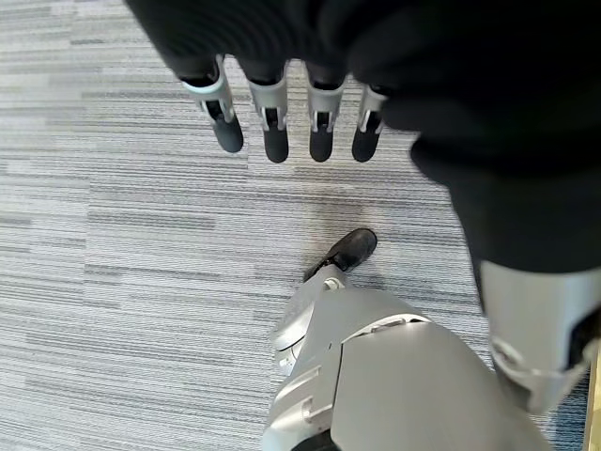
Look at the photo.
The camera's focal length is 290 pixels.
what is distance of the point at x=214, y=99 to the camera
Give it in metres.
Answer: Approximately 0.124 m.
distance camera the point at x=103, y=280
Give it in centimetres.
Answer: 72.2 cm.
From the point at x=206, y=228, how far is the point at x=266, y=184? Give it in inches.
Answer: Estimated: 6.8 in.
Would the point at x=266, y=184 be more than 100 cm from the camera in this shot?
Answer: No
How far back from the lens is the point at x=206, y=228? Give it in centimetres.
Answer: Its depth is about 67.9 cm.
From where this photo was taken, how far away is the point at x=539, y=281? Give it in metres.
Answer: Roughly 0.063 m from the viewpoint.
